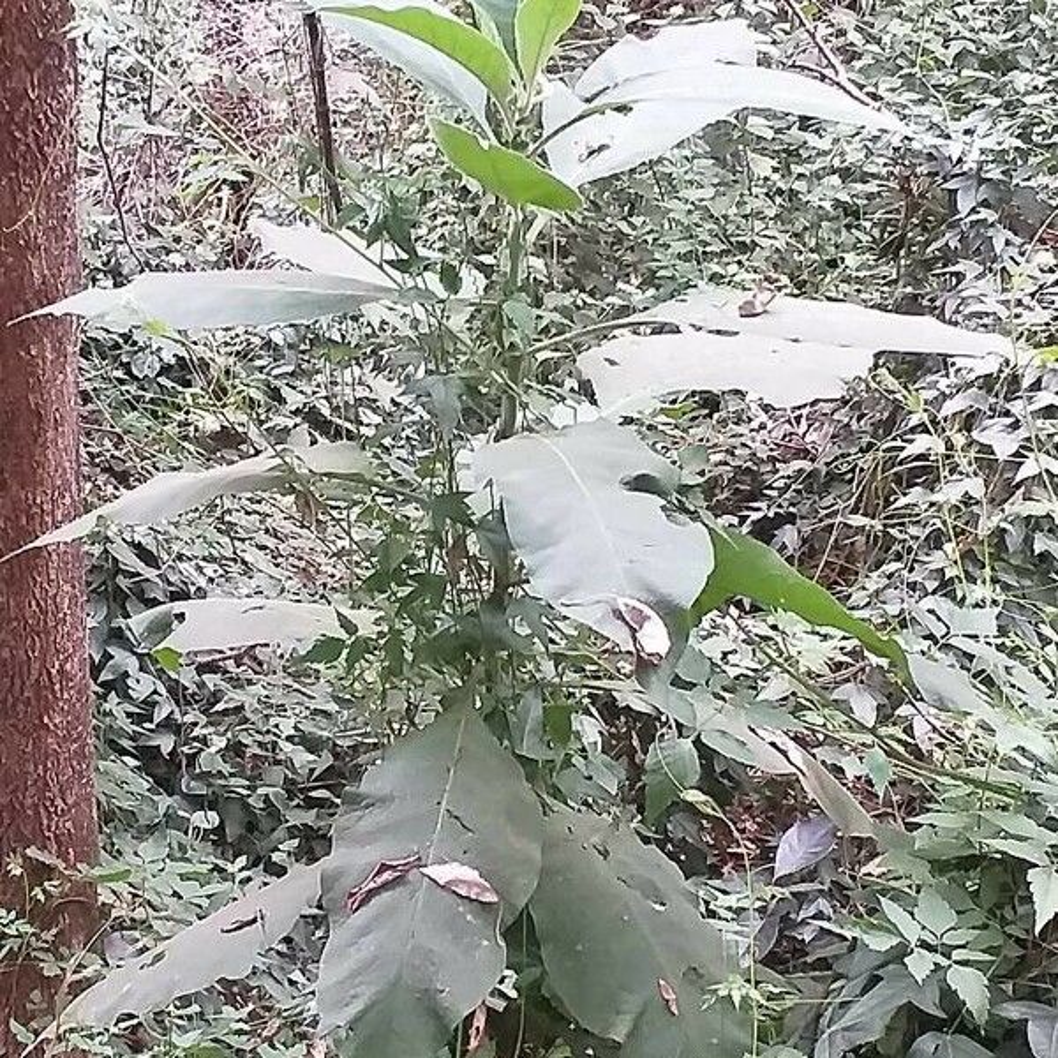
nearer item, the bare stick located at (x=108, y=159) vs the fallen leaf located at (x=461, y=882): the fallen leaf
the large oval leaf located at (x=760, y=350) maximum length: 28 cm
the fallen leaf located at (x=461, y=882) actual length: 5 cm
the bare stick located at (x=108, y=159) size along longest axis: 27 cm
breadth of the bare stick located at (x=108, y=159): 1 cm
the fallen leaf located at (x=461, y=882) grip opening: 2 cm
